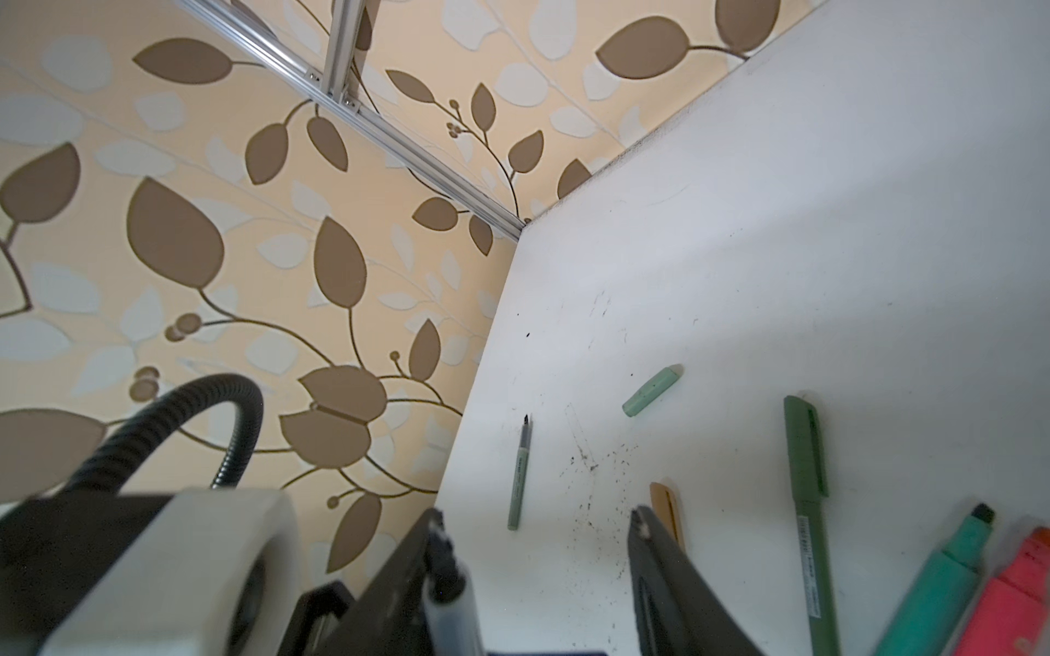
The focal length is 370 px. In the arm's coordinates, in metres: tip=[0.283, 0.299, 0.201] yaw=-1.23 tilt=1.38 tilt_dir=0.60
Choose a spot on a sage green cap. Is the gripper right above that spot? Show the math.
Sage green cap: at (652, 390)
Spot straight below the gripper: (856, 620)
Offset right in the picture ≈ -0.071 m
Offset up in the picture ≈ 0.159 m
Picture right, in the arm's axes = (cos(yaw), sin(yaw)) = (cos(-1.23), sin(-1.23)) = (0.334, -0.942)
Picture up, in the arm's axes = (-sin(yaw), cos(yaw)) = (0.942, 0.334)
Move = offset right × picture right + offset up × picture up = -0.071 × (0.334, -0.942) + 0.159 × (0.942, 0.334) = (0.126, 0.120) m
Target = tip + move = (0.283, 0.299) + (0.126, 0.120) = (0.409, 0.419) m
Distance to move = √(0.126² + 0.120²) = 0.174 m
Lined up (within 0.02 m)? 0.174 ≥ 0.02, so no
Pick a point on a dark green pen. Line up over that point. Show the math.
Dark green pen: at (806, 482)
Spot straight below the gripper: (856, 620)
Offset right in the picture ≈ 0.010 m, ignoring height (the point only appears left of the landing spot because of the viewpoint)
Offset up in the picture ≈ 0.057 m
Picture right, in the arm's axes = (cos(yaw), sin(yaw)) = (cos(-1.23), sin(-1.23)) = (0.334, -0.942)
Picture up, in the arm's axes = (-sin(yaw), cos(yaw)) = (0.942, 0.334)
Move = offset right × picture right + offset up × picture up = 0.010 × (0.334, -0.942) + 0.057 × (0.942, 0.334) = (0.057, 0.010) m
Target = tip + move = (0.283, 0.299) + (0.057, 0.010) = (0.340, 0.309) m
Distance to move = √(0.057² + 0.010²) = 0.058 m
Lined up before the move (within 0.02 m)? 0.058 ≥ 0.02, so no
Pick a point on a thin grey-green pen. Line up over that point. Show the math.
Thin grey-green pen: at (520, 476)
Spot straight below the gripper: (856, 620)
Offset right in the picture ≈ -0.265 m
Offset up in the picture ≈ 0.151 m
Picture right, in the arm's axes = (cos(yaw), sin(yaw)) = (cos(-1.23), sin(-1.23)) = (0.334, -0.942)
Picture up, in the arm's axes = (-sin(yaw), cos(yaw)) = (0.942, 0.334)
Move = offset right × picture right + offset up × picture up = -0.265 × (0.334, -0.942) + 0.151 × (0.942, 0.334) = (0.054, 0.300) m
Target = tip + move = (0.283, 0.299) + (0.054, 0.300) = (0.337, 0.599) m
Distance to move = √(0.054² + 0.300²) = 0.305 m
Lined up before the move (within 0.02 m)? 0.305 ≥ 0.02, so no
